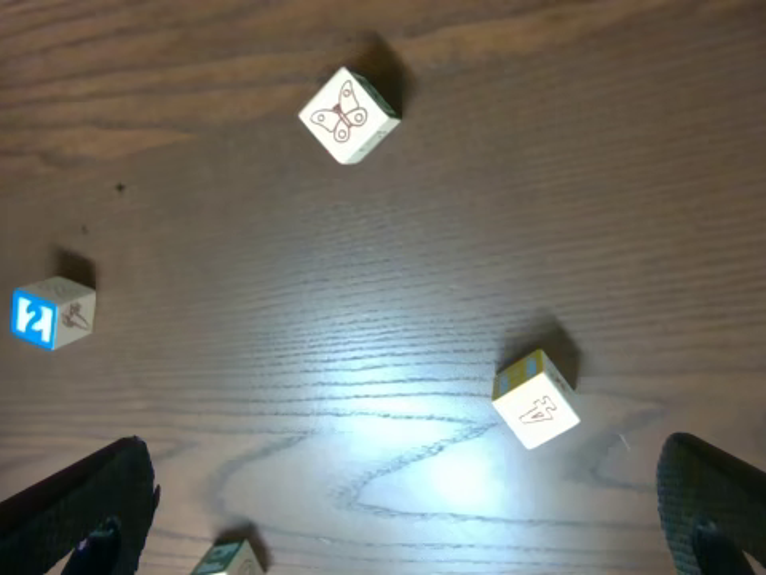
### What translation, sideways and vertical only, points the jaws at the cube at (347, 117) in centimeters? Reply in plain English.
Relative to where the gripper currently aims, the cube at (347, 117) lies 2.3cm to the left and 4.4cm up.

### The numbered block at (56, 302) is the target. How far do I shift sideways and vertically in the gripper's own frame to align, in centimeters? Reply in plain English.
The in-plane displacement from the gripper axis to the numbered block at (56, 302) amounts to 19.2cm to the left and 5.7cm down.

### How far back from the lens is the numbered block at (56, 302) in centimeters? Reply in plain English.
The distance between the lens and the numbered block at (56, 302) is 28.8cm.

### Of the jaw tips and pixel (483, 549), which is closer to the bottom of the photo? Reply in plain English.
Pixel (483, 549) is nearer the bottom of the photo than the jaw tips.

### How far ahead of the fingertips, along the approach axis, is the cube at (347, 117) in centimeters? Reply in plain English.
The gripper's remaining advance to be level with the cube at (347, 117) is 16.4cm.

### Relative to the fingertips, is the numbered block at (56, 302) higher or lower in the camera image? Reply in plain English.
In the camera image, the numbered block at (56, 302) appears higher than the fingertips.

